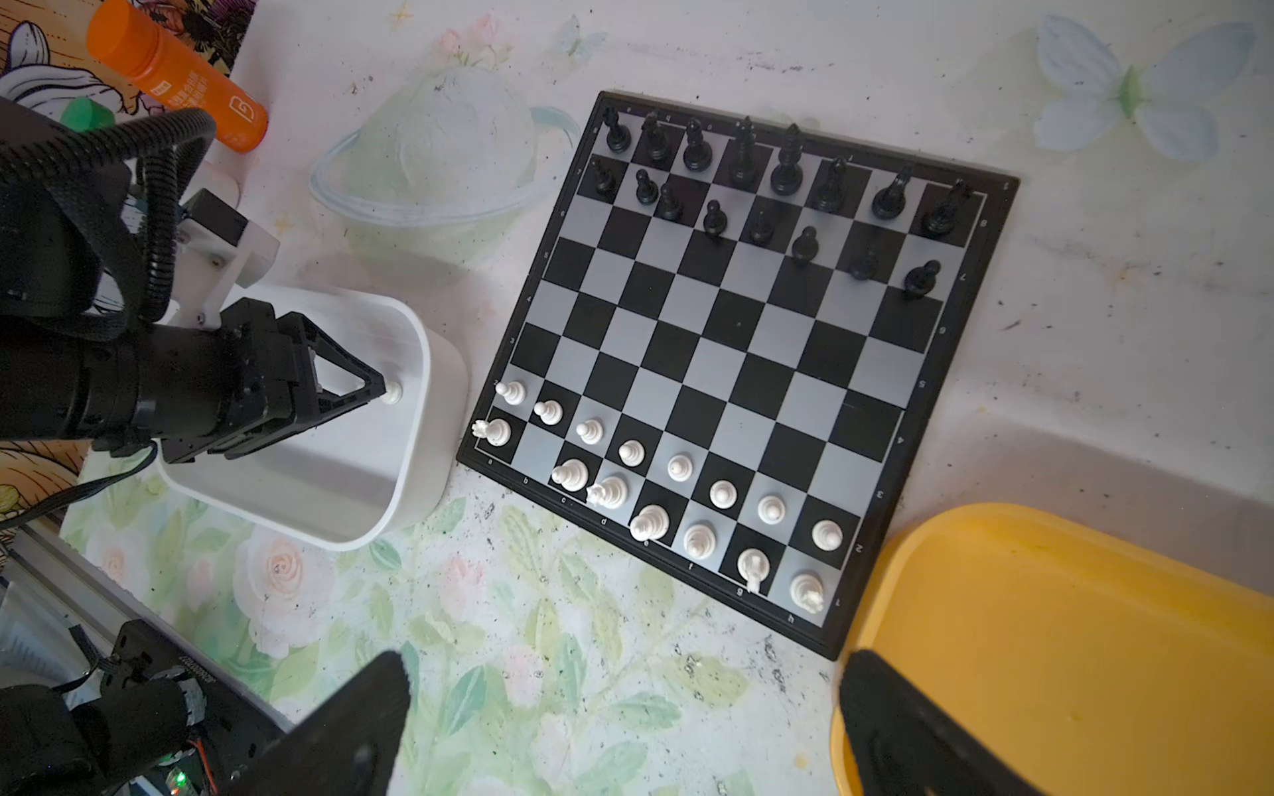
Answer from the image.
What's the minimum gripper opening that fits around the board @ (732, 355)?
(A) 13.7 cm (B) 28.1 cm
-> B
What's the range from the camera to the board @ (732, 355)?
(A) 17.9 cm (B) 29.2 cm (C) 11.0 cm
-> B
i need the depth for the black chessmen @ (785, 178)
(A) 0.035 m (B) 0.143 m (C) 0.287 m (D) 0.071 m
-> C
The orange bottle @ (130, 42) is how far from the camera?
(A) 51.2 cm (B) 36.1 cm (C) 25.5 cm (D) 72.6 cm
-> B
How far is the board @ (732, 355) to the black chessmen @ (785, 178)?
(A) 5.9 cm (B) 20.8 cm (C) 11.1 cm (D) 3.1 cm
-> C
